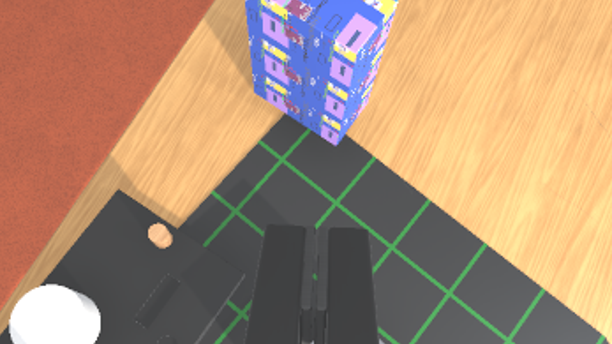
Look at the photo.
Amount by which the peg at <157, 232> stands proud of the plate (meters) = 0.02
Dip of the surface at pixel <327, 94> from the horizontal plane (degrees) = 90
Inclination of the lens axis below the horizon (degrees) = 71
